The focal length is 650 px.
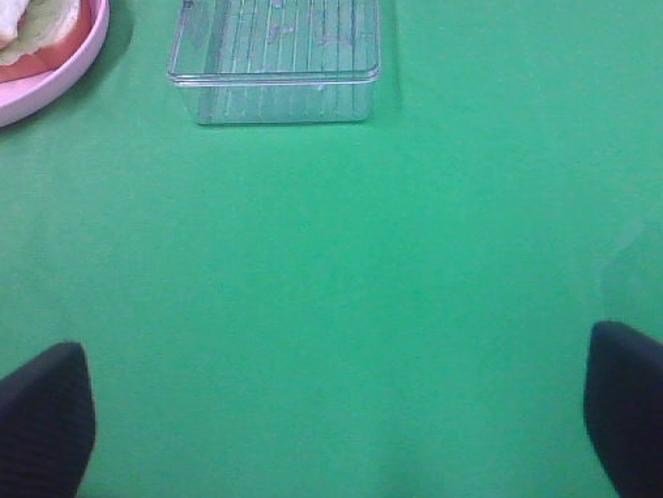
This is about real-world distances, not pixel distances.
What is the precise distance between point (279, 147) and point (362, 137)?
54mm

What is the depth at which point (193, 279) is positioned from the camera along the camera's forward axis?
1.223ft

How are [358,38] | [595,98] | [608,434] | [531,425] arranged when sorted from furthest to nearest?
1. [358,38]
2. [595,98]
3. [531,425]
4. [608,434]

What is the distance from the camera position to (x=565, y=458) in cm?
31.6

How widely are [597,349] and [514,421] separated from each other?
0.222 meters

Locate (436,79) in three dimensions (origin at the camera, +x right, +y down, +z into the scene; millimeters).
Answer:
(72, -117, 444)

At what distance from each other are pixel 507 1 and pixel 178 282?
1.046 feet

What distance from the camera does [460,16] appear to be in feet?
1.561

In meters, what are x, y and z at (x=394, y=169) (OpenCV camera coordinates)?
(0.040, -0.050, 0.406)

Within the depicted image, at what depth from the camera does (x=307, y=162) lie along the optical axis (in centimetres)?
41.1

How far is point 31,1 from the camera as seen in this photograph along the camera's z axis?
1.529 ft

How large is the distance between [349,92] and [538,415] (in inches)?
8.48

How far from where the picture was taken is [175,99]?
44.4 centimetres

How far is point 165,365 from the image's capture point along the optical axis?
347 mm

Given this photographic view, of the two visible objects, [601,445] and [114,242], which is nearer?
[601,445]

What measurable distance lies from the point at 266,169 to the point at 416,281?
0.396 ft

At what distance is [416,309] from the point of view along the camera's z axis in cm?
35.7

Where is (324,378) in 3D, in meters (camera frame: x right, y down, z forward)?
(-0.004, 0.066, 0.340)

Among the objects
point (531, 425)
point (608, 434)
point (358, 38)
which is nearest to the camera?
point (608, 434)

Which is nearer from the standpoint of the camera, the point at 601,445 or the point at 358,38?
the point at 601,445

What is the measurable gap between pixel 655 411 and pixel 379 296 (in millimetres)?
263

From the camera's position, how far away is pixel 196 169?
41.3cm
